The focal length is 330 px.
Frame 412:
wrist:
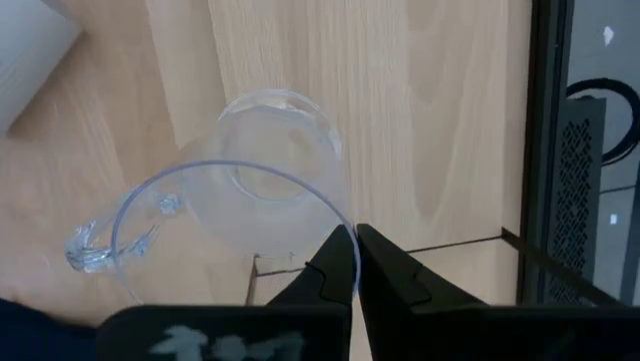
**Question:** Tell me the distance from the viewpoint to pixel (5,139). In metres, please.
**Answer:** 0.25

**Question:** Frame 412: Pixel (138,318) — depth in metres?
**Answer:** 0.04

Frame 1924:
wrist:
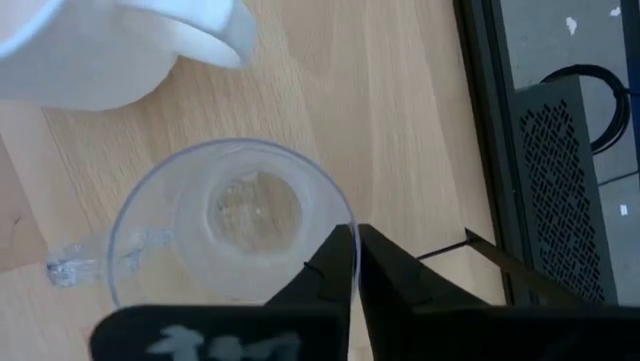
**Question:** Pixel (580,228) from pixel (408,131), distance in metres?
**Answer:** 0.56

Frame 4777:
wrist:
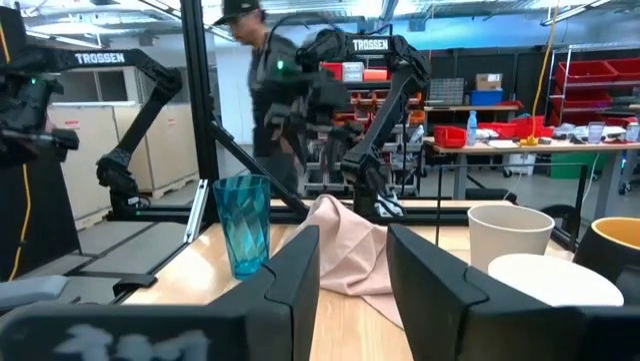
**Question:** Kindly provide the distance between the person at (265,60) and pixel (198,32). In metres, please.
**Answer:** 0.22

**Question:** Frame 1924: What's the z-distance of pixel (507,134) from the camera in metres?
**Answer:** 0.21

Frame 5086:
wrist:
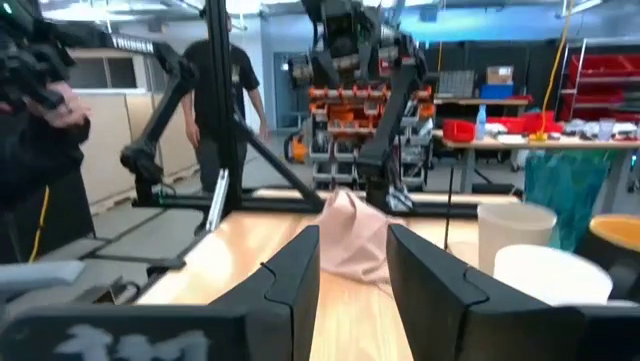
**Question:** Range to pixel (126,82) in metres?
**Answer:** 3.94

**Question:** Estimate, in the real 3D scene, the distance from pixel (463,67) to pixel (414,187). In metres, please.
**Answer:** 2.26

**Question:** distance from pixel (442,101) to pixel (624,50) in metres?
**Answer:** 2.09

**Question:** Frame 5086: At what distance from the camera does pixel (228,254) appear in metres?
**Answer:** 0.59

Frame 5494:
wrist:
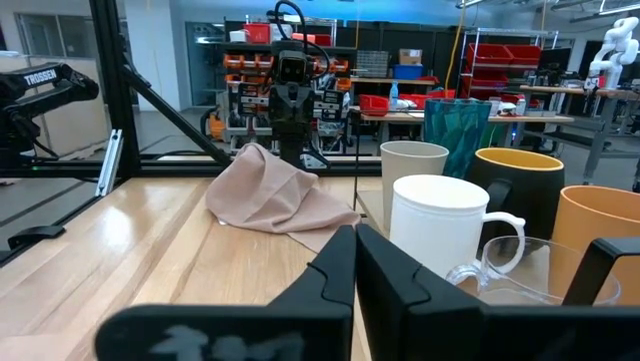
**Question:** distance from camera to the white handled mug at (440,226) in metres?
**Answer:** 0.27

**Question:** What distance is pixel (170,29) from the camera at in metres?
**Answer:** 4.64

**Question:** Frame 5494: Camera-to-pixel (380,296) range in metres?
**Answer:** 0.07

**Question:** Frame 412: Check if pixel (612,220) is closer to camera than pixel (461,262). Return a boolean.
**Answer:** False

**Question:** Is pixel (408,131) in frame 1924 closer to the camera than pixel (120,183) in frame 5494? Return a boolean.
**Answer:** True

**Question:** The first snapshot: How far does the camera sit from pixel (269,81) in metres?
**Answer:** 0.21

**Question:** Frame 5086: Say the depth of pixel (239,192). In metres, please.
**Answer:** 0.80

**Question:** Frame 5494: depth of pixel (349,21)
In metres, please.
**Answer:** 3.87

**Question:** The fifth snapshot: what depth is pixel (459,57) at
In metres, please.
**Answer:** 3.99

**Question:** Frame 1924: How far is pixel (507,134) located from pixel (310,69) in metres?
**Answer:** 0.14

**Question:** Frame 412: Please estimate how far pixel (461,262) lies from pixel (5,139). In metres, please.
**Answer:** 0.38

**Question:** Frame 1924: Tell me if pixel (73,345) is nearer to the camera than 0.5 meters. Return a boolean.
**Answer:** True

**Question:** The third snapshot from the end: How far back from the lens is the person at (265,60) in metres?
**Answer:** 0.56

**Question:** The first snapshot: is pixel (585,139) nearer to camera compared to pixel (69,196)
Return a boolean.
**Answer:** False

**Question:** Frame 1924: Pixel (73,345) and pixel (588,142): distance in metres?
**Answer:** 0.71

